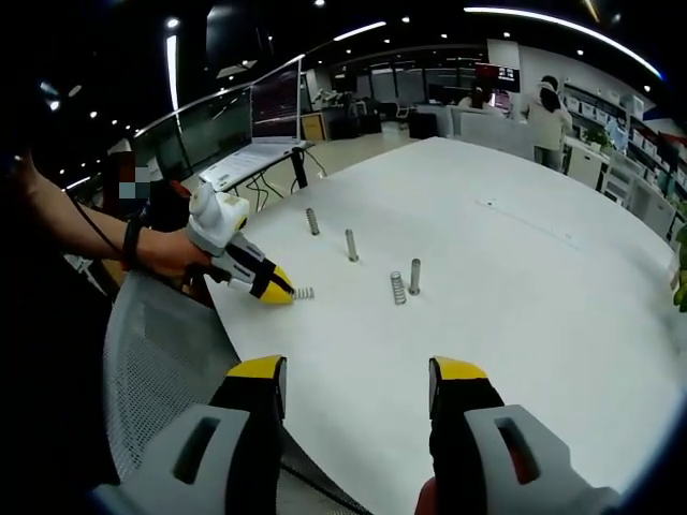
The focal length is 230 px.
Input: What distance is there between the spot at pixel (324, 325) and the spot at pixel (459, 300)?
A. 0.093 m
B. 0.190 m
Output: B
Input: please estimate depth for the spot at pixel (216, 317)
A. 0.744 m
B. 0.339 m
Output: B
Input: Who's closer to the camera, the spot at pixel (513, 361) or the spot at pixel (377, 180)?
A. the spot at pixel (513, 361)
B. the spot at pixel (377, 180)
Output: A
